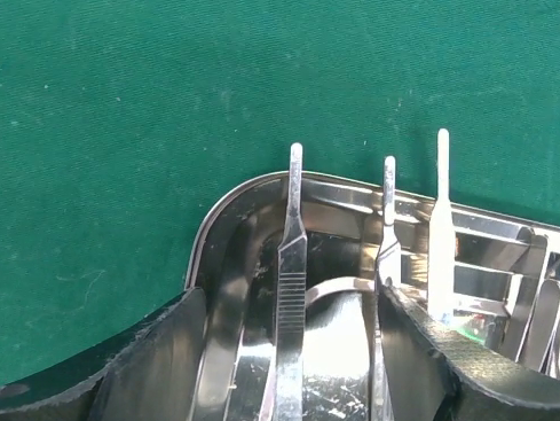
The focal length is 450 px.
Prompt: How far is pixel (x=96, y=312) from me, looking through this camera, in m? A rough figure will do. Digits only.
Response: 0.16

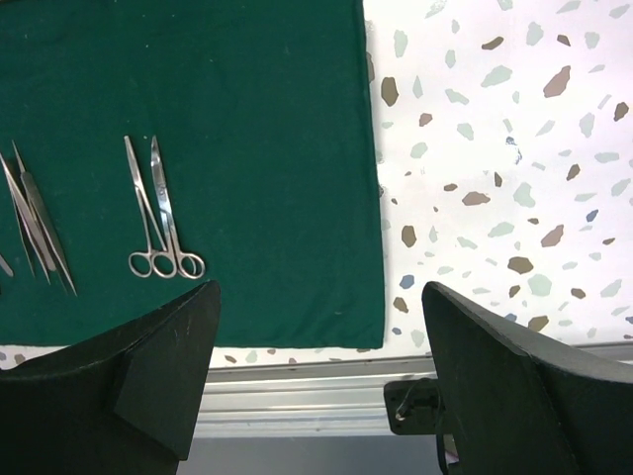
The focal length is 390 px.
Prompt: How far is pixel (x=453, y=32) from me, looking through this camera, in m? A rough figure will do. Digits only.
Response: 0.27

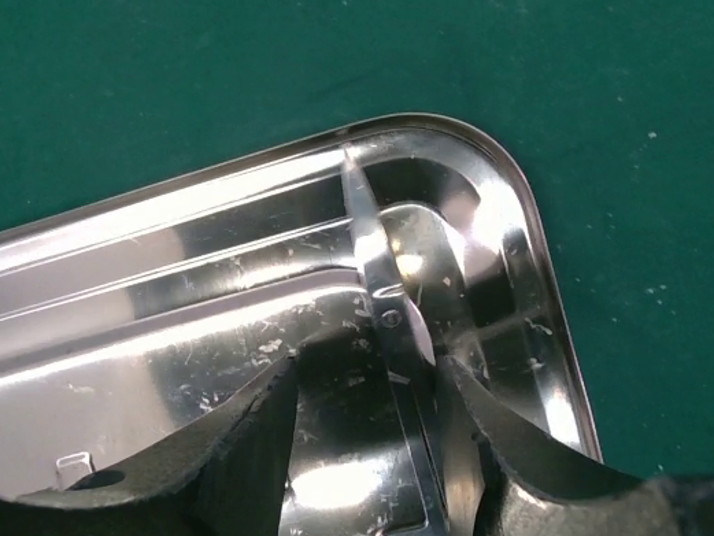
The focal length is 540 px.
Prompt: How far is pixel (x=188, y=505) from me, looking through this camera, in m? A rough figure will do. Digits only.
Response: 0.06

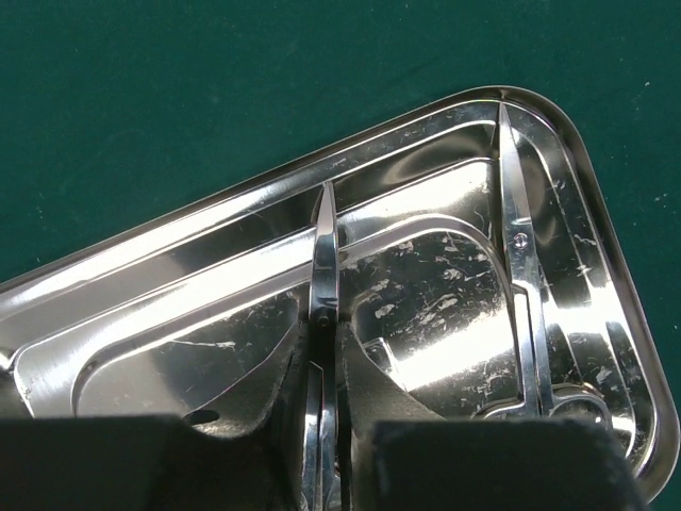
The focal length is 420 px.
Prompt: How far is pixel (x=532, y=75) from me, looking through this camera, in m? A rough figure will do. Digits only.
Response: 0.14

